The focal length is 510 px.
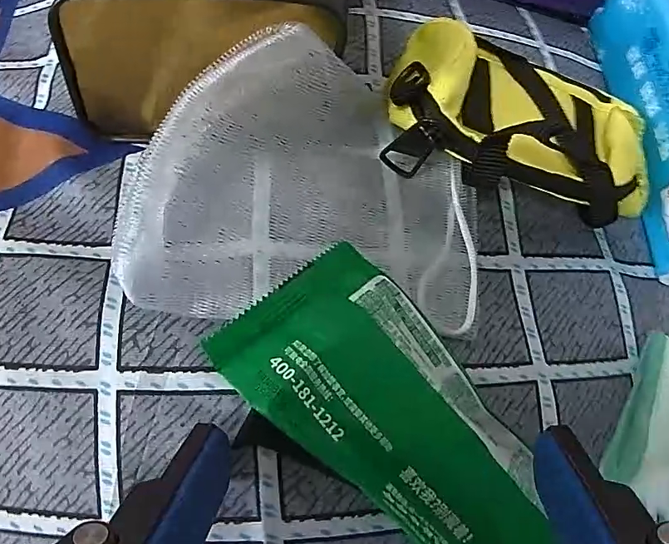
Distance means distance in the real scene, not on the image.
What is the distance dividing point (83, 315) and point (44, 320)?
1.2 cm

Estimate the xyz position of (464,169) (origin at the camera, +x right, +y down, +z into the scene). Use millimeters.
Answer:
(44, -35, 168)

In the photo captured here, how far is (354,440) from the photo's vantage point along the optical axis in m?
0.12

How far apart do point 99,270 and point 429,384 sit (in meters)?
0.10

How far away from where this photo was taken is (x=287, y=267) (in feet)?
0.48

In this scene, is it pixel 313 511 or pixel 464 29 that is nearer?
pixel 313 511

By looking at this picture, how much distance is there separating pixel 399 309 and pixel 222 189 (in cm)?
6.3

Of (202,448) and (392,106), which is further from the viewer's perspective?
(392,106)

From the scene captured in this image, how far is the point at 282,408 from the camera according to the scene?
0.394ft

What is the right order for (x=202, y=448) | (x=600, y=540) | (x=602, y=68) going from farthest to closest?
1. (x=602, y=68)
2. (x=202, y=448)
3. (x=600, y=540)

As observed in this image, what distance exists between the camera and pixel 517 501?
124 mm

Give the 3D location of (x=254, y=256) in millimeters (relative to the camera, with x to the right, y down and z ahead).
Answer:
(-23, -4, 146)

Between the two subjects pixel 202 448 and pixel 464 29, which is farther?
pixel 464 29

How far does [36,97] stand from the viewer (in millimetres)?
155

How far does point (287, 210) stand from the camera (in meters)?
0.15

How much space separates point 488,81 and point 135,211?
0.12 meters

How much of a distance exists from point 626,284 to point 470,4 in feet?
0.49

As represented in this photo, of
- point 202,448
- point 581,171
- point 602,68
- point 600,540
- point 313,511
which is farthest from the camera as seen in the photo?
point 602,68

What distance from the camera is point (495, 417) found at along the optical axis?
0.14 m

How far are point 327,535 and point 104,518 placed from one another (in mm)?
59

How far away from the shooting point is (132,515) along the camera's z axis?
0.255ft

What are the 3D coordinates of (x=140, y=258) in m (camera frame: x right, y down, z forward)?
(-0.051, -0.004, 0.128)

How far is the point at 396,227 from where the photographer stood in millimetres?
160
